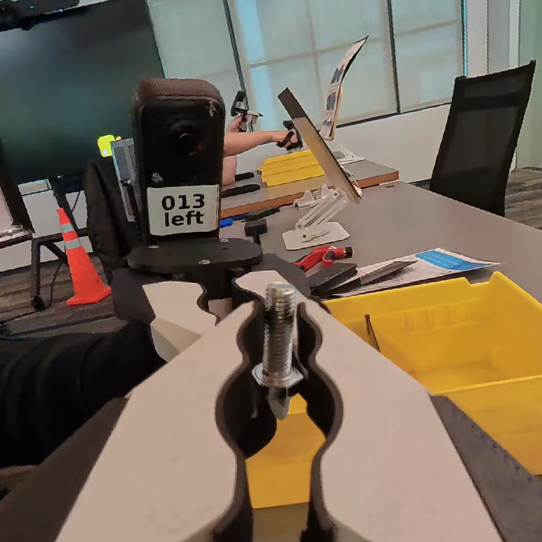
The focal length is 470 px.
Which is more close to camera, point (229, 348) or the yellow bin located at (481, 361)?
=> Point (229, 348)
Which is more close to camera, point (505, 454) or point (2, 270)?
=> Point (505, 454)
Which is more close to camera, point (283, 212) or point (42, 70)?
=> Point (283, 212)
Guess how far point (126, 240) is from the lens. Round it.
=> 2.2 m
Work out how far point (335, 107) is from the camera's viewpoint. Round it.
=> 2.4 m
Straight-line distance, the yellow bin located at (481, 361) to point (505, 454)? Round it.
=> 0.5 m
